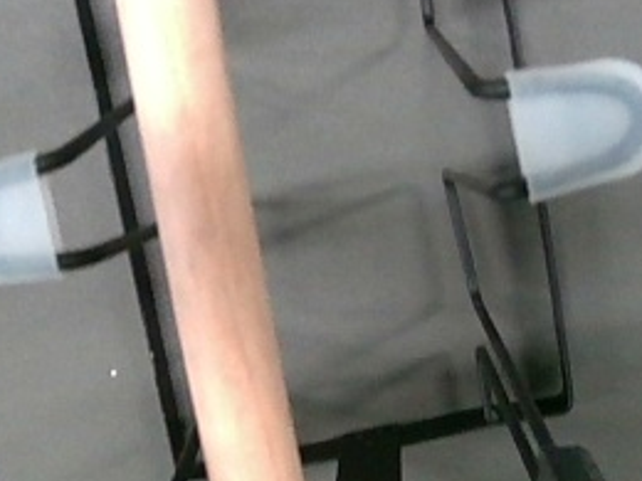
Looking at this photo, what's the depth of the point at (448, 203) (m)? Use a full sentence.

The estimated depth of the point at (448, 203) from the camera is 0.306 m.

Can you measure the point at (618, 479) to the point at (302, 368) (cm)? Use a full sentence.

The direct distance between the point at (618, 479) and the point at (302, 368) works out to 11.1 cm.

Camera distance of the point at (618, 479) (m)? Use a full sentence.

Relative to the camera, the point at (618, 479) sits at a depth of 0.323 m.

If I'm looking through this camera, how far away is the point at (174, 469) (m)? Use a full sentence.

The point at (174, 469) is at a depth of 0.331 m.

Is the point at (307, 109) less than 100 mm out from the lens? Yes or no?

No

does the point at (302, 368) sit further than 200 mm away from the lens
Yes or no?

Yes

